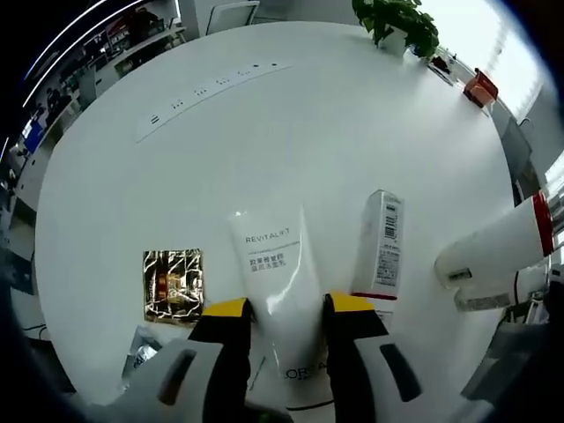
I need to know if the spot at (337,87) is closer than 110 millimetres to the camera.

nope

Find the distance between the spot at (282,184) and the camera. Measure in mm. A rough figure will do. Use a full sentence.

The photo places the spot at (282,184) at a depth of 164 millimetres.

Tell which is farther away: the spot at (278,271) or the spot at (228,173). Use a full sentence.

When the spot at (278,271) and the spot at (228,173) are compared by camera distance, the farther is the spot at (228,173).

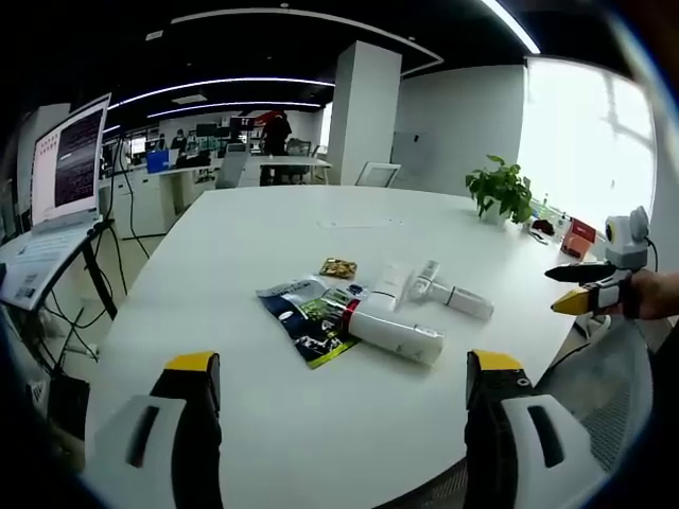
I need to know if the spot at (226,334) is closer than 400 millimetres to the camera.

yep

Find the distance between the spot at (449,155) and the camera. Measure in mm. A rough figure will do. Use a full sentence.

The photo places the spot at (449,155) at a depth of 2669 millimetres.

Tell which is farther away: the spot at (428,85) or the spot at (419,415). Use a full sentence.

When the spot at (428,85) and the spot at (419,415) are compared by camera distance, the farther is the spot at (428,85).

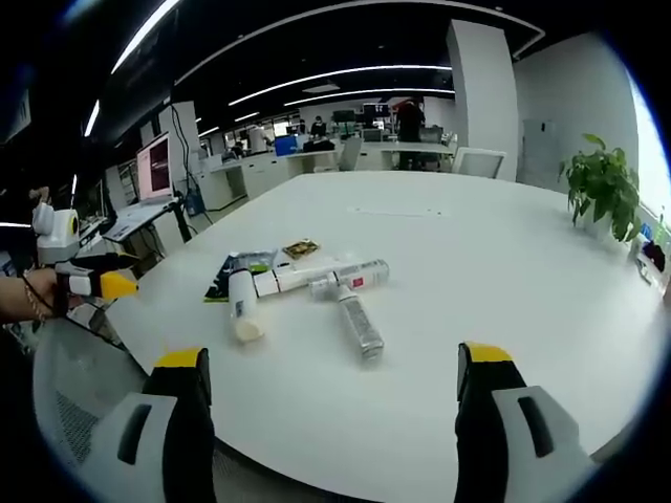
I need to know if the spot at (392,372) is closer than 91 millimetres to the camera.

nope

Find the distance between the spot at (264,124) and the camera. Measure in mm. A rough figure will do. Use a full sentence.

The photo places the spot at (264,124) at a depth of 5276 millimetres.

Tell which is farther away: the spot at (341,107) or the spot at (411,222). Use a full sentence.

When the spot at (341,107) and the spot at (411,222) are compared by camera distance, the farther is the spot at (341,107).

